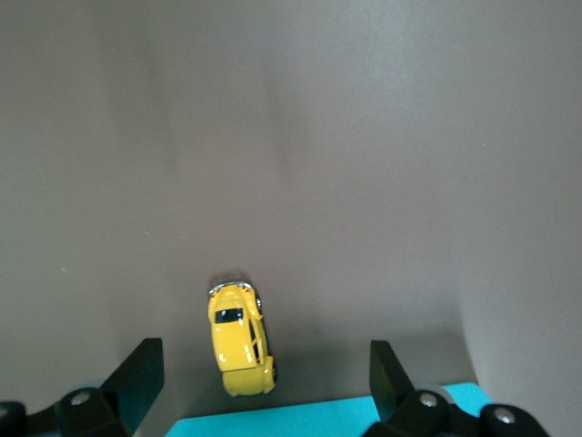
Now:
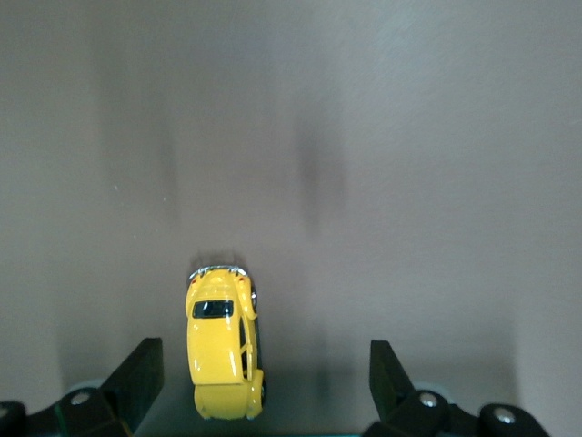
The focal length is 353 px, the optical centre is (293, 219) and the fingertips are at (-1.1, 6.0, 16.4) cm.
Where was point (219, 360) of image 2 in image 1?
[237, 352]
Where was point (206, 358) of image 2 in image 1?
[228, 351]
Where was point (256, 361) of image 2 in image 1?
[266, 350]
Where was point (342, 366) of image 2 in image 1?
[334, 346]
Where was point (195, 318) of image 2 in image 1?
[216, 323]
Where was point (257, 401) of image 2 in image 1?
[270, 379]
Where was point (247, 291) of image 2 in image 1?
[253, 299]
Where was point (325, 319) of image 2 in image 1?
[315, 313]
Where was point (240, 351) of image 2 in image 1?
[252, 344]
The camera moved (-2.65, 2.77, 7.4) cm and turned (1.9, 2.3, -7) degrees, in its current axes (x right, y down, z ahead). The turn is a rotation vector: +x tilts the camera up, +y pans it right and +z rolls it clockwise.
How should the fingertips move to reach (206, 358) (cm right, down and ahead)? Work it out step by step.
Same point in image 1: (228, 351)
Lens distortion: small
Without the rotation = (228, 351) rotated by (-1.9, -2.3, 7) degrees = (196, 356)
Disparity in x = 196 − 206 = -10 px
Pixels from centre = 196 − 293 = -97 px
Depth = (focal length × move right − pixels from centre × move ahead) / disparity = (353 × (-2.65) − (-97) × 7.4) / (-10) = (-935.45 − (-717.8)) / (-10) = -217.65 / (-10) = 21.8 cm
Right of the camera = (x − centre x) × depth / focal length = (206 − 293) × 21.8 / 353 = -5.4 cm
Down from the camera = (y − centre y) × depth / focal length = (358 − 219) × 21.8 / 353 = 8.6 cm
Offset = (right, down, depth) − fingertips = (-5.4, 8.6, 21.8) − (-1.1, 6.0, 16.4) = (-4.3, 2.6, 5.4) cm
Would closing now pinch that exact spot? no
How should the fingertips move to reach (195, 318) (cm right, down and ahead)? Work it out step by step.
Same point in image 1: (216, 323)
Lens distortion: small
Without the rotation = (216, 323) rotated by (-1.9, -2.3, 7) degrees = (187, 326)
Disparity in x = 187 − 195 = -8 px, too small to triangulate
Depth by eye ≈ 21.5 cm
Right of the camera = (x − centre x) × depth / focal length = (195 − 293) × 21.5 / 353 = -6.0 cm
Down from the camera = (y − centre y) × depth / focal length = (318 − 219) × 21.5 / 353 = 6.0 cm
Offset = (right, down, depth) − fingertips = (-6.0, 6.0, 21.5) − (-1.1, 6.0, 16.4) = (-4.9, 0.0, 5.1) cm
Would closing now pinch that exact spot? no
